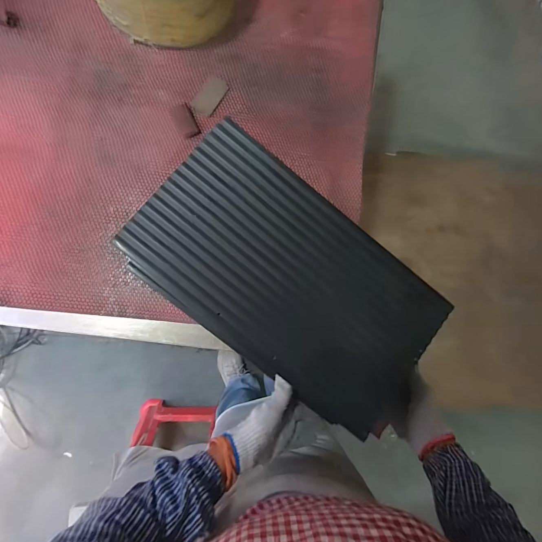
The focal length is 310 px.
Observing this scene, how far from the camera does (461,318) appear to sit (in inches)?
52.54

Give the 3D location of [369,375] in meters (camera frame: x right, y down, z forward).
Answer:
(0.142, 0.152, 0.447)

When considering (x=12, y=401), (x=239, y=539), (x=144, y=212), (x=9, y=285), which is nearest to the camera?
(x=239, y=539)

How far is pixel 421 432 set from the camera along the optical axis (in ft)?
1.610

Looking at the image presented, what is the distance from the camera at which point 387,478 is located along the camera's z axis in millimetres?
1195

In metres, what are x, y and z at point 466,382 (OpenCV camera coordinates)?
(0.860, 0.492, 1.356)

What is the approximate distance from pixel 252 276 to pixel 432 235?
1.103m

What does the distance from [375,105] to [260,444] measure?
1.359m

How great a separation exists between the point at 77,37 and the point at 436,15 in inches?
78.47

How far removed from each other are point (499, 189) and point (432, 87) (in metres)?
0.954

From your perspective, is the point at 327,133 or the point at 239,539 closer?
the point at 239,539

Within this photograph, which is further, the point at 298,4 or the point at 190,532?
the point at 298,4

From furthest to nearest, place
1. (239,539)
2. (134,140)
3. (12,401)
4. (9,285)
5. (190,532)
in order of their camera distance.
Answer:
1. (12,401)
2. (134,140)
3. (9,285)
4. (190,532)
5. (239,539)

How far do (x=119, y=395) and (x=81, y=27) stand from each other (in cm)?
119.2

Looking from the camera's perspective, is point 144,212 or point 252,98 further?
point 252,98

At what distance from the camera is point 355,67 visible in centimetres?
58.3

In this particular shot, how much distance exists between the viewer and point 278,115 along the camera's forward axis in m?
0.578

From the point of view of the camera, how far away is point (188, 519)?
1.096 feet

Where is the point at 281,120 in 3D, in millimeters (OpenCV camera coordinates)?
(20, -284, 579)

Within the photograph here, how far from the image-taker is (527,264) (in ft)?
4.388

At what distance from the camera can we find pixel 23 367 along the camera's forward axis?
1.175 metres

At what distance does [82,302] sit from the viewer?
0.508 metres

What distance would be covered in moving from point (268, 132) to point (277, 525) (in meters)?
0.571
